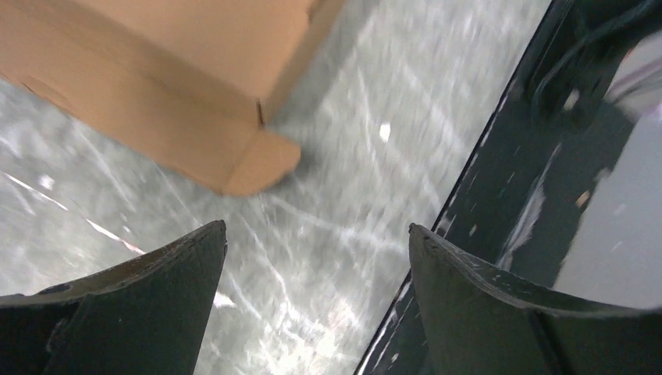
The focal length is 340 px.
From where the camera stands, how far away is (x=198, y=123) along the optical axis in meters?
0.246

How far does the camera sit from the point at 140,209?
0.769 feet

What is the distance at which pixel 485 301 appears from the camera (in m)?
0.076

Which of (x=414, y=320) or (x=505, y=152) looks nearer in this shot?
(x=414, y=320)

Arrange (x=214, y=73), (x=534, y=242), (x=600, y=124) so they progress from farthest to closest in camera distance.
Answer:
1. (x=600, y=124)
2. (x=534, y=242)
3. (x=214, y=73)

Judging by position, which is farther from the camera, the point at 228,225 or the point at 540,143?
the point at 540,143

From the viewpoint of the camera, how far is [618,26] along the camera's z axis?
273 mm

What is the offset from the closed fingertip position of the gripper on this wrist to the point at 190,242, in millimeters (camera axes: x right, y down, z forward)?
(-41, 0, -35)

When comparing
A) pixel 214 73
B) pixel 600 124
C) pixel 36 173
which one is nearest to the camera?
pixel 214 73

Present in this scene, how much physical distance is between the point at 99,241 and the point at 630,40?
444mm

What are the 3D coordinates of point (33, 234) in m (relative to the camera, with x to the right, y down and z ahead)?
(-0.197, 0.030, 0.221)

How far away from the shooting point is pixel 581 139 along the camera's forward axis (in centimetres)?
30.0

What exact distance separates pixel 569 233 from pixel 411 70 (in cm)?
19.6

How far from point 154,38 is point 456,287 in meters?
0.197

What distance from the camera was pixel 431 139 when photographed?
27.8 cm

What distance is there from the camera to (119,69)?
24.0 centimetres

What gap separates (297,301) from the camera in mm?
248

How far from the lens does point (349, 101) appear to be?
0.883 feet

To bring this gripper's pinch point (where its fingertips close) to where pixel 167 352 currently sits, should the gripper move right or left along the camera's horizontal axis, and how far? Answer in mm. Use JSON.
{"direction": "left", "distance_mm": 41}

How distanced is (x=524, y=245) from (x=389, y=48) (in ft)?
0.656

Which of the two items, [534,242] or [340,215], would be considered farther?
[534,242]

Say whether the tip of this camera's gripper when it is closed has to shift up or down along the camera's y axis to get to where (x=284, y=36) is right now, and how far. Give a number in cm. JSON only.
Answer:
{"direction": "up", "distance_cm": 10.8}

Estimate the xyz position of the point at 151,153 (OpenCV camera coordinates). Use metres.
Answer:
(-0.127, -0.026, 0.239)

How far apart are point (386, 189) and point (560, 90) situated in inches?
7.20

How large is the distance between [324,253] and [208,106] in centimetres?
13.7

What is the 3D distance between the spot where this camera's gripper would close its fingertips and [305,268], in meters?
0.110

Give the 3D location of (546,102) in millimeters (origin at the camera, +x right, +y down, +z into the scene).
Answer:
(190, -77, 294)
